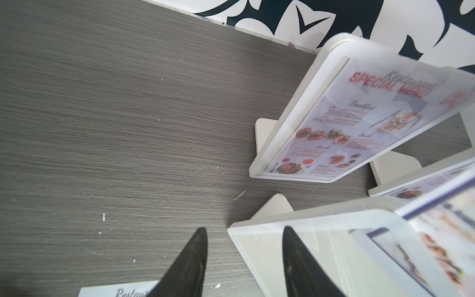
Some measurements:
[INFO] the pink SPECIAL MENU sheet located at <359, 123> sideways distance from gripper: 126mm right
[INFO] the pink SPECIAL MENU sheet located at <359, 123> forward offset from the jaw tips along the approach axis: 104mm
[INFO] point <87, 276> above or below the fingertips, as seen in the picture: below
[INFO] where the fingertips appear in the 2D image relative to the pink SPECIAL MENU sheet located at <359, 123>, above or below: below
